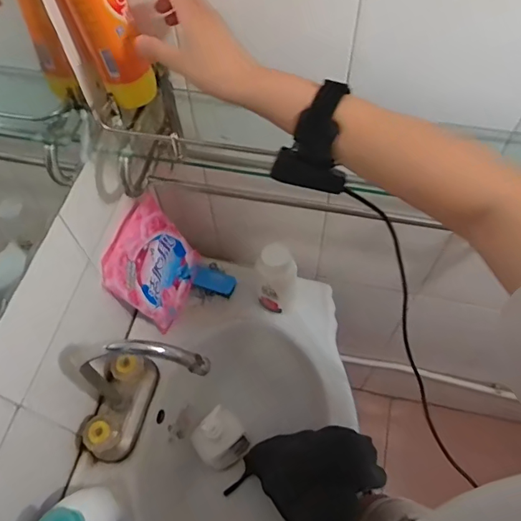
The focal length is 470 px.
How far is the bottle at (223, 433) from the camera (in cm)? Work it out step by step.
Edge pixels: (200, 458), (239, 420)
True size: about 9.4 cm
Size in the image = sqrt((239 - 200)^2 + (458 - 420)^2) = 54 px
Distance from the camera = focal length * true size / size in the image = 470 * 9.4 / 54 = 81.8 cm
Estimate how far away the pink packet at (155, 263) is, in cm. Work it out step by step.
Edge pixels: (173, 223), (117, 298)
True size: about 15.7 cm
Size in the image = sqrt((173 - 117)^2 + (298 - 223)^2) = 94 px
Distance from the camera = focal length * true size / size in the image = 470 * 15.7 / 94 = 78.5 cm
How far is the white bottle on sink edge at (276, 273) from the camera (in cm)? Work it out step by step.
Edge pixels: (276, 242), (276, 312)
True size: about 11.8 cm
Size in the image = 312 - 242 = 70 px
Distance from the camera = focal length * true size / size in the image = 470 * 11.8 / 70 = 79.2 cm
